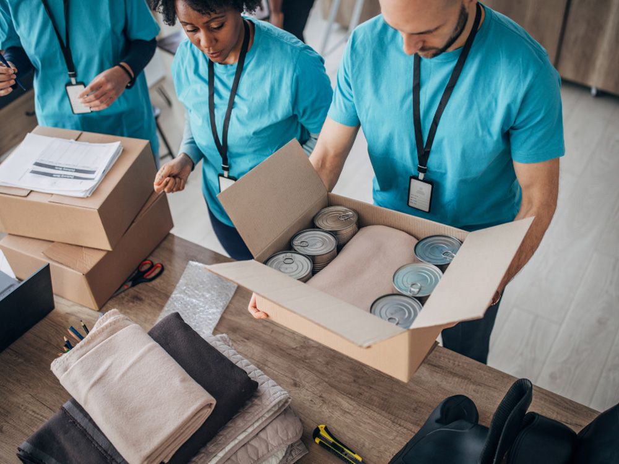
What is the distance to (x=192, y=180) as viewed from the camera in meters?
3.43

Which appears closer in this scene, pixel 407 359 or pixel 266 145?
pixel 407 359

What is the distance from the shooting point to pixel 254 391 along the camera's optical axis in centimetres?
118

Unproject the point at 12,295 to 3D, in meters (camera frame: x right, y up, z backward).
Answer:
(-0.73, -0.16, -1.38)

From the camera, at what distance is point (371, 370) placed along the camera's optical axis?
1333 millimetres

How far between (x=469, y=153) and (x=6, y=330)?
1221 mm

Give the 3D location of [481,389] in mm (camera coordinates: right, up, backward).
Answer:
(389, -355, -1271)

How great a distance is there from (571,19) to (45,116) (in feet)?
10.3

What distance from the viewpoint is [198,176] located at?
3465 millimetres

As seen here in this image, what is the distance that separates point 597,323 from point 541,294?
258mm

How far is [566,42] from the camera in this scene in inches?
144

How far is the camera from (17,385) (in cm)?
136

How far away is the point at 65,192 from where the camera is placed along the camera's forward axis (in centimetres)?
146

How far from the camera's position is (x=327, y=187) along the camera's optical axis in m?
1.44

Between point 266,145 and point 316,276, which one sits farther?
point 266,145

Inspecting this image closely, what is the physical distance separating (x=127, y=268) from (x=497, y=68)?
43.1 inches

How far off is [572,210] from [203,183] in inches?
81.3

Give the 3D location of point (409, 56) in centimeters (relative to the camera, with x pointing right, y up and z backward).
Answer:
(23, 41, -131)

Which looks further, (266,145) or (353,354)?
(266,145)

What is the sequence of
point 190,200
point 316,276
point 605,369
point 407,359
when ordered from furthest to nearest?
point 190,200 → point 605,369 → point 316,276 → point 407,359

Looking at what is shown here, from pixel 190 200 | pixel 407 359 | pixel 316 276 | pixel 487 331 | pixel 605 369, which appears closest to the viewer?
pixel 407 359

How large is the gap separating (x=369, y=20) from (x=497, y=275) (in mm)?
741

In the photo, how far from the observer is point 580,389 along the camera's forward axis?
227cm
